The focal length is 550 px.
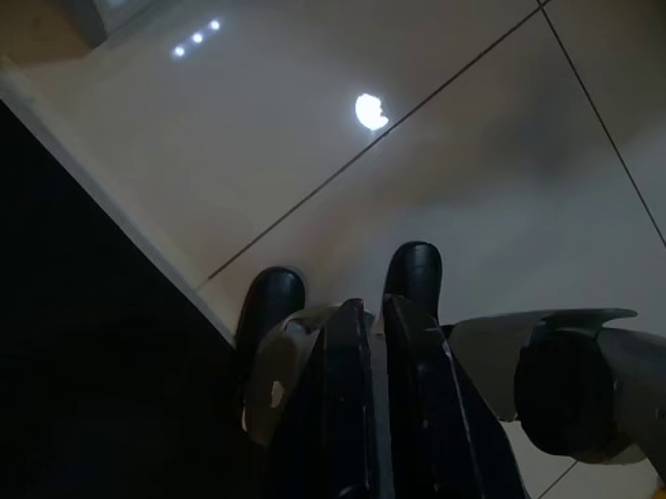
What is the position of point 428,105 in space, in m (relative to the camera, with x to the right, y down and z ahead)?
(0.118, -0.176, 0.677)

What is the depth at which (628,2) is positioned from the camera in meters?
0.74

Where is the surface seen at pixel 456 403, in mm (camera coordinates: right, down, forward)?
(16, 21, 73)

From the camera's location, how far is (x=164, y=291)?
610 mm

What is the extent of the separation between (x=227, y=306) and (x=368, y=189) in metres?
0.22

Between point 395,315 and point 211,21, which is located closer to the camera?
point 395,315

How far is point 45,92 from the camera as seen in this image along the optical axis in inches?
22.13

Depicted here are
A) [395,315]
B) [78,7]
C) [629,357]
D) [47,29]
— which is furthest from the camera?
[47,29]

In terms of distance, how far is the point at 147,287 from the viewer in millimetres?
604

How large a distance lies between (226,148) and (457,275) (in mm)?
331

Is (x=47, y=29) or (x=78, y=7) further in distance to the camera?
(x=47, y=29)

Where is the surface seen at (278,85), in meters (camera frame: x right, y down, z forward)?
(-0.062, -0.186, 0.630)

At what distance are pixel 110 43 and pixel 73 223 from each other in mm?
192

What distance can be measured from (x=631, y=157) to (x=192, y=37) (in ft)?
2.01

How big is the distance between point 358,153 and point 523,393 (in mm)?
369

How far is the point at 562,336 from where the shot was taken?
0.36 meters

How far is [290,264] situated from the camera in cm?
65.5

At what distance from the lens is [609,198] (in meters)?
0.77

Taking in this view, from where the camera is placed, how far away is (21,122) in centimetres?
55.7

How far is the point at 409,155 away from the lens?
679 mm

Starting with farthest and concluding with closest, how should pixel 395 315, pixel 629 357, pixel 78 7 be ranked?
pixel 78 7
pixel 629 357
pixel 395 315

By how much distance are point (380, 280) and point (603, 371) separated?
0.38 metres

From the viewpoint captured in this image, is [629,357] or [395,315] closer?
[395,315]
